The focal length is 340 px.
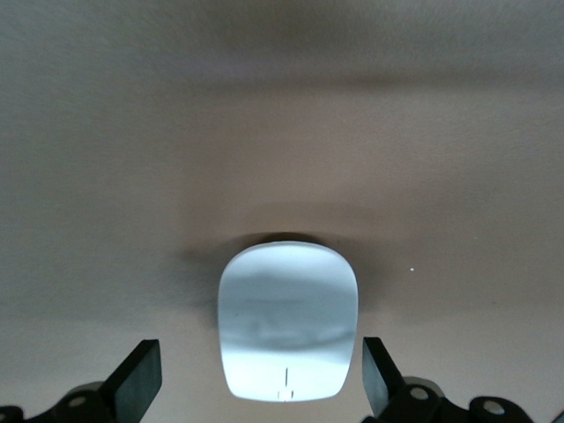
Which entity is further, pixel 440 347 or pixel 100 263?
pixel 440 347

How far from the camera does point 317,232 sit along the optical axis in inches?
5.55

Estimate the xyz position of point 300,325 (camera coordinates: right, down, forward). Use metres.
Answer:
(0.006, 0.046, 0.141)

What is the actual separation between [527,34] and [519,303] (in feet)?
0.417

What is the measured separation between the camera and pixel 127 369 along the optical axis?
123mm

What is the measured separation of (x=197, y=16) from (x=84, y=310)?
145 mm

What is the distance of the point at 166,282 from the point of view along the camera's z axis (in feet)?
0.512

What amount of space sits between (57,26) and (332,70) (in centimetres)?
8.0

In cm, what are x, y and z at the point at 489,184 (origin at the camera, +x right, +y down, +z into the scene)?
(7.8, -1.2, 12.9)

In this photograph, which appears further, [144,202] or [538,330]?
[538,330]

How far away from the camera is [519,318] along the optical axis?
17.4 centimetres

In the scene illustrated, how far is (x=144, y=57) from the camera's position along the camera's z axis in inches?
4.00

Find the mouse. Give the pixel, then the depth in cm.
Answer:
(287, 322), 14.1 cm

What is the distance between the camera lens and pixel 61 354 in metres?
0.187

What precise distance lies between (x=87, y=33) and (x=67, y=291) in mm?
116

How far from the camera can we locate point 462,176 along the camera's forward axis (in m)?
0.127

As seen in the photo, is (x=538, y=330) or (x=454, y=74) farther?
(x=538, y=330)

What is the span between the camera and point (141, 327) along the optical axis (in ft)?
0.573
